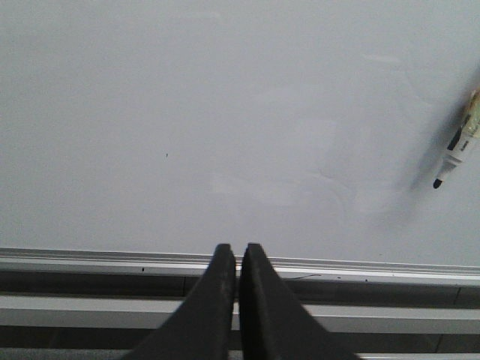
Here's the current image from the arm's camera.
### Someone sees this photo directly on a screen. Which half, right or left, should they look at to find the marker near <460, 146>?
right

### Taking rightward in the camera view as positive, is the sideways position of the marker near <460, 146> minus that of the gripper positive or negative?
positive

